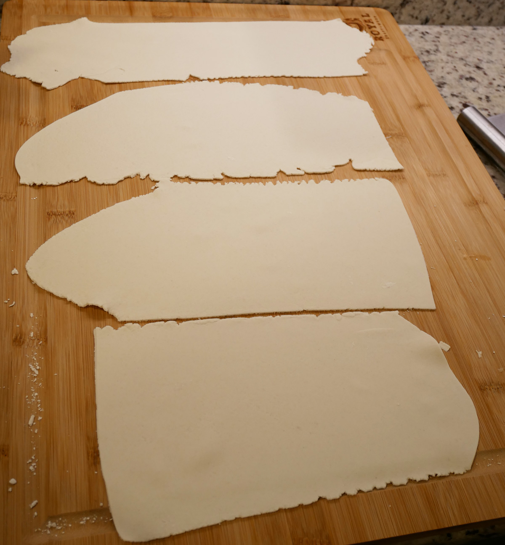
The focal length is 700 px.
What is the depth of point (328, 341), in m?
0.449
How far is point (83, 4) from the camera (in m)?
0.580
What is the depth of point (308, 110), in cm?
54.8
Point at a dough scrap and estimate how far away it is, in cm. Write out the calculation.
Location: (241, 252)
Edges: (26, 263), (418, 244)
Span in the image = √((418 - 26)² + (263 - 244)²) = 392 px
True span ≈ 26.5 cm
Depth = focal length × true span / span in the image = 700 × 26.5 / 392 = 47.3 cm
